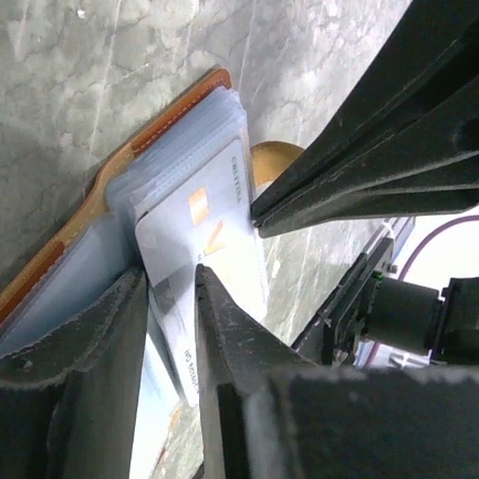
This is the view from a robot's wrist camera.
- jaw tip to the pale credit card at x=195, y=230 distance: 1.6 cm
